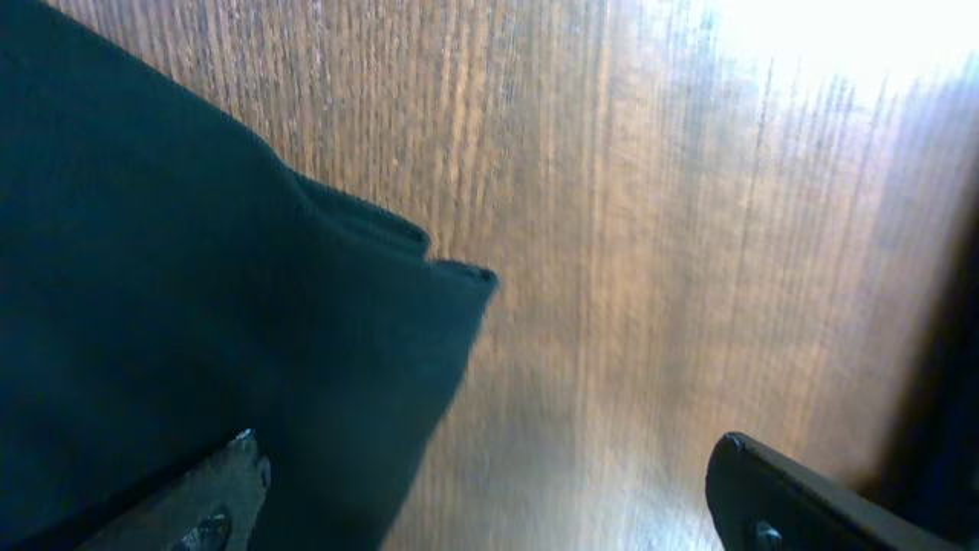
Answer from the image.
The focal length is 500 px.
Prompt: Looking at the gripper, is the dark fabric at x=230, y=303 off to its left or its right?
Response: left

Prompt: Determine if the end effector, advanced 0.04 meters along its pointing direction, would still be short of the dark fabric at x=230, y=303. Answer yes or no.
Response: yes

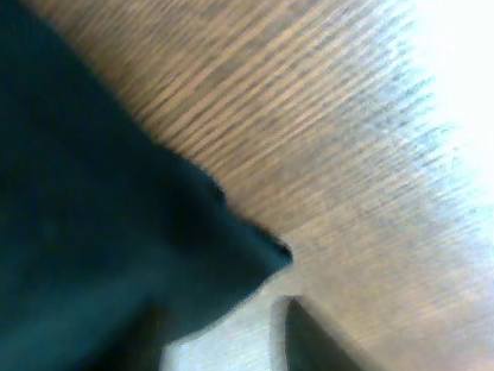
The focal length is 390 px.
Prompt: Looking at the gripper, is the dark fabric at x=35, y=225 off to its left or its right?
Response: left

